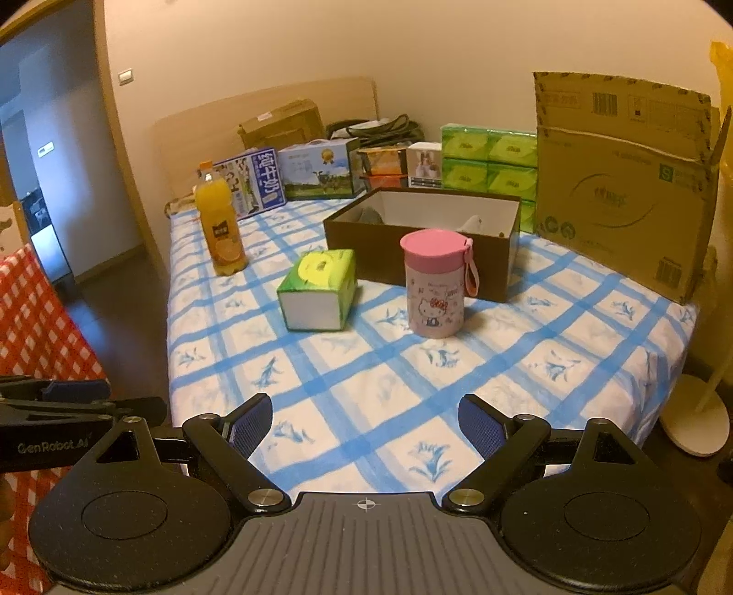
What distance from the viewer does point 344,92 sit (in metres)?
1.789

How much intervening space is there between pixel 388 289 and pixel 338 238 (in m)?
0.135

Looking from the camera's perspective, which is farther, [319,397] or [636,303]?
[636,303]

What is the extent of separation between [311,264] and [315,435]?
28.6 centimetres

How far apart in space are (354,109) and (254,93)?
64.2cm

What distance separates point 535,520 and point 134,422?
10.6cm

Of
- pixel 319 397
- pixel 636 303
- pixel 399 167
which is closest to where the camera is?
pixel 319 397

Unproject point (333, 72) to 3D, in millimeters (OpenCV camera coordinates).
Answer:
(-197, -1492, 1714)

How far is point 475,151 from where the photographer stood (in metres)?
0.759

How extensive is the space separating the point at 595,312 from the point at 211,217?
79.1 cm

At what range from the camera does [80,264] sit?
227.7cm

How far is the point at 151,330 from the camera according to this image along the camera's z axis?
166.3cm

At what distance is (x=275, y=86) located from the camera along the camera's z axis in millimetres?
1587

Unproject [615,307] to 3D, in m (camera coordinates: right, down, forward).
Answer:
(0.436, -0.014, 0.483)

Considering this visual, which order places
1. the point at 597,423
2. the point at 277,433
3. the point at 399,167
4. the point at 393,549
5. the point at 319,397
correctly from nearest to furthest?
1. the point at 393,549
2. the point at 597,423
3. the point at 277,433
4. the point at 319,397
5. the point at 399,167

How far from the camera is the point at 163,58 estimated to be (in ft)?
4.016

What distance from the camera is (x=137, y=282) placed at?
2.203 m

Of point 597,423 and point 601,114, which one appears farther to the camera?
point 601,114

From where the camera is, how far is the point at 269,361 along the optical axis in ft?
1.624

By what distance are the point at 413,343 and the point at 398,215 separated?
42.6 cm

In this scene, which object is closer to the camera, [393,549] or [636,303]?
[393,549]

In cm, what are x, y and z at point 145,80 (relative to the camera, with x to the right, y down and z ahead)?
(-120.0, -127.9, 123.9)

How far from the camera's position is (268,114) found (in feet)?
5.076
